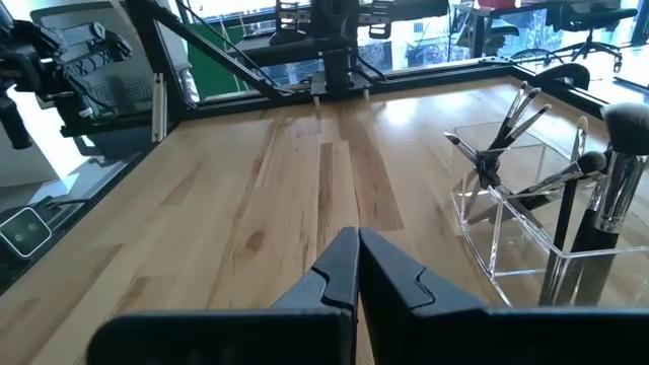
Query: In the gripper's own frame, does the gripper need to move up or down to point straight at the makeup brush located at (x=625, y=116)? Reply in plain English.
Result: In the gripper frame, the vertical direction toward the makeup brush located at (x=625, y=116) is up.
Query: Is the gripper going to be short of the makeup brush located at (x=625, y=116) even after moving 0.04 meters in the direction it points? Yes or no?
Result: yes
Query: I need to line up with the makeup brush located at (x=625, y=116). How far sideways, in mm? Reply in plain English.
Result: In the left-right direction, the makeup brush located at (x=625, y=116) is displaced from the claw by 145 millimeters right.
